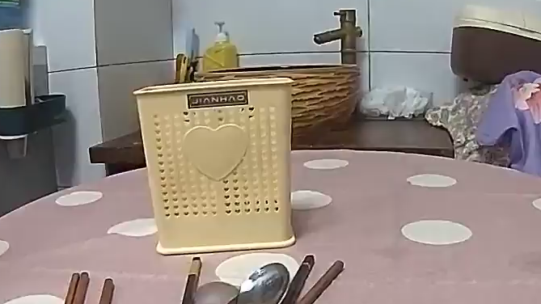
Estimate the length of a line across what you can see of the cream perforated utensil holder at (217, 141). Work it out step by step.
Physical size ~ 13.0 cm
Edge pixels: (147, 170), (289, 161)
Size in pixels = sqrt((289 - 147)**2 + (170 - 161)**2) = 142 px
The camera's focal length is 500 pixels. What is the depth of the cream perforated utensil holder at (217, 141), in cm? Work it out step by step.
Distance = focal length * physical size / size in pixels = 500 * 13.0 / 142 = 45.8 cm
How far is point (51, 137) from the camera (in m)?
1.14
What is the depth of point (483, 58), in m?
1.07
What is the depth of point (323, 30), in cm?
134.0
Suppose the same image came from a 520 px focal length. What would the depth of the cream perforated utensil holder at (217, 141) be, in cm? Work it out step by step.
Distance = focal length * physical size / size in pixels = 520 * 13.0 / 142 = 47.6 cm
